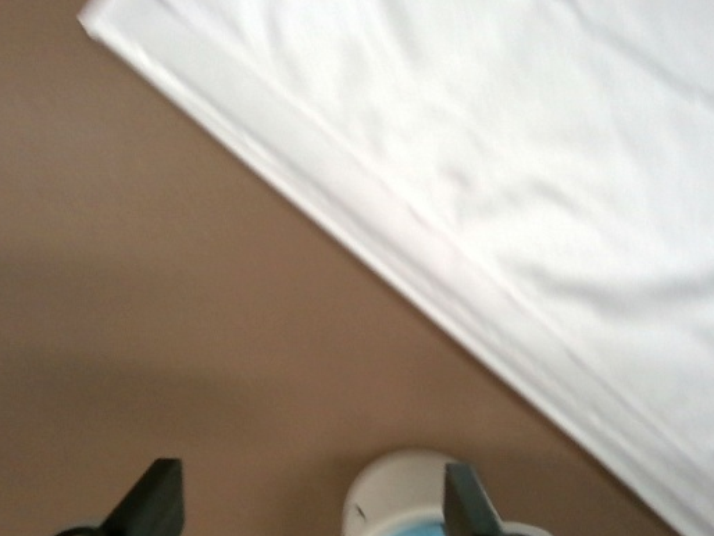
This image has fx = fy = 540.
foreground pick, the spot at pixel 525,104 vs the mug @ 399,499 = The mug @ 399,499
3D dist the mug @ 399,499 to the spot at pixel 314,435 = 7.5 cm
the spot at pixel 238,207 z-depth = 31.5 cm
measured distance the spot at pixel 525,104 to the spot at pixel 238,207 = 17.5 cm
